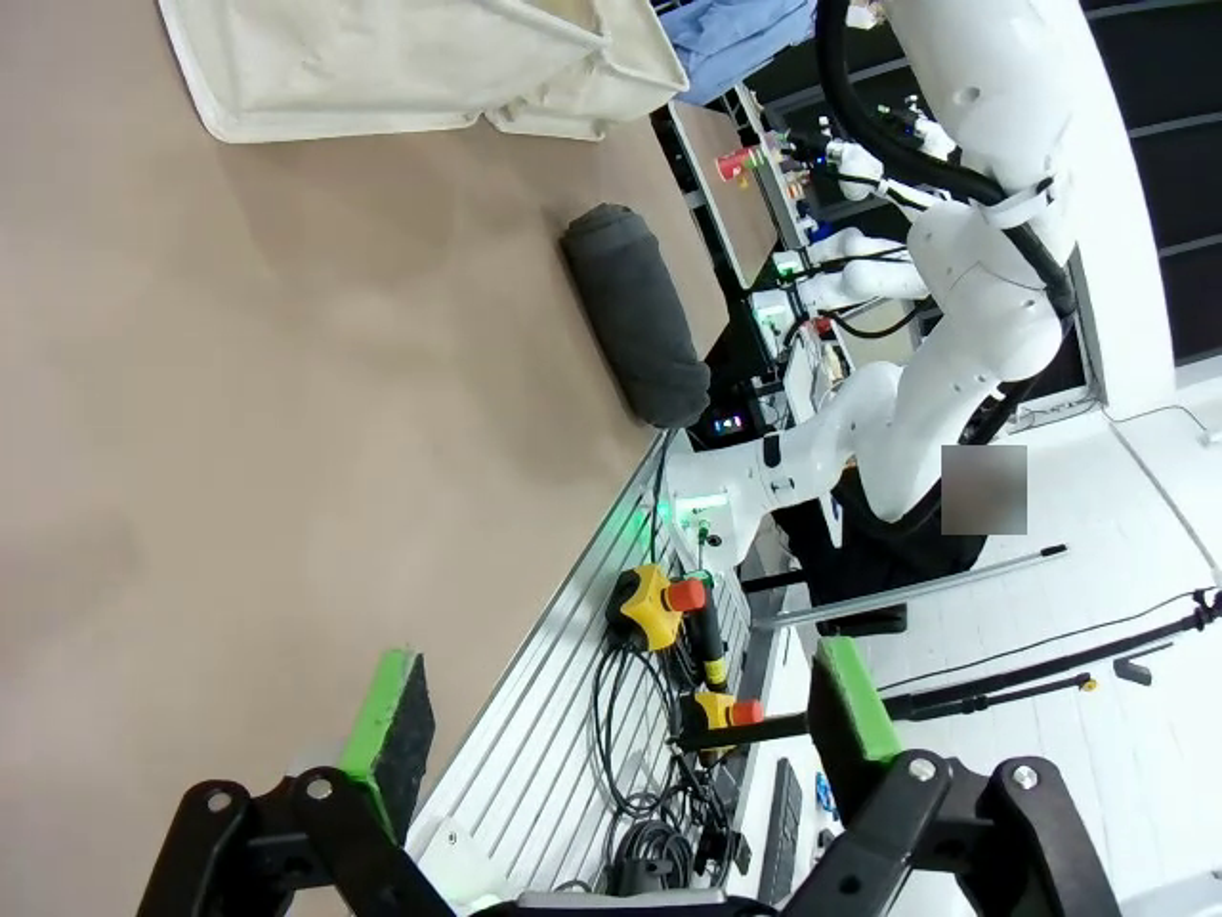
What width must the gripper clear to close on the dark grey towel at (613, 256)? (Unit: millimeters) about 78 millimeters
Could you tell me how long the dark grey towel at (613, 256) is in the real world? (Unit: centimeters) about 20.9 centimeters
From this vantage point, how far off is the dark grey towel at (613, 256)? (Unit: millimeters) about 574 millimeters
